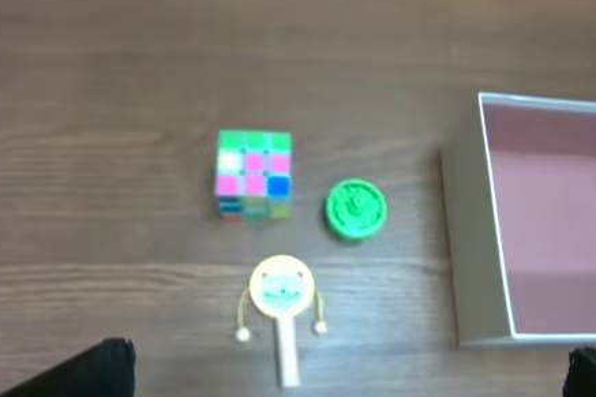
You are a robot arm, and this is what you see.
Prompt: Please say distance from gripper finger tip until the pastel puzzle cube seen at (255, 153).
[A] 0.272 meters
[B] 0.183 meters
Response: A

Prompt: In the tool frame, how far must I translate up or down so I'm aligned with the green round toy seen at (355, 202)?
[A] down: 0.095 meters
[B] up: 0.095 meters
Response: A

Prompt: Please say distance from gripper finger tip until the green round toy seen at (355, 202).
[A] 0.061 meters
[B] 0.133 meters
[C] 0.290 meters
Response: C

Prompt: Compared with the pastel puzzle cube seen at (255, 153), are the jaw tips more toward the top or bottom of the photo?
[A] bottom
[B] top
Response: A

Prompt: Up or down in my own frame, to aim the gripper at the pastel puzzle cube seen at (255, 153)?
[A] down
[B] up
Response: A

